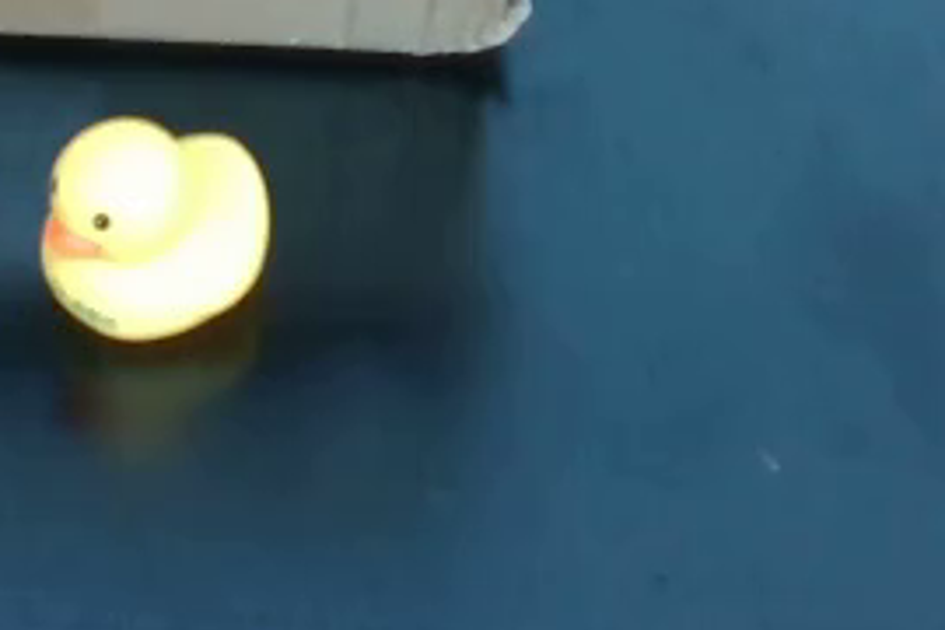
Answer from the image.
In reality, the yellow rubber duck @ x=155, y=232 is 5 centimeters wide.
